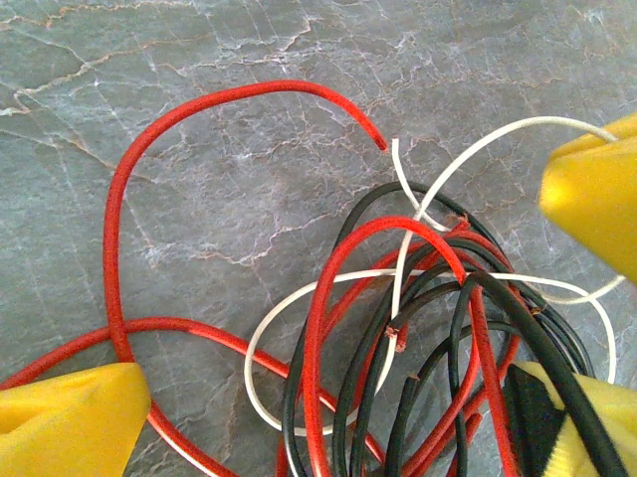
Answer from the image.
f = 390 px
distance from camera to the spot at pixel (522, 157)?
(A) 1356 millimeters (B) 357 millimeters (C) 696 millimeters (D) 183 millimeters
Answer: (D) 183 millimeters
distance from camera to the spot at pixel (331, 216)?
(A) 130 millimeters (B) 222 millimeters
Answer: (A) 130 millimeters
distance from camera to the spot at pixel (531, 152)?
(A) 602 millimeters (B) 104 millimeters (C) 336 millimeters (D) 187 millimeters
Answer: (D) 187 millimeters
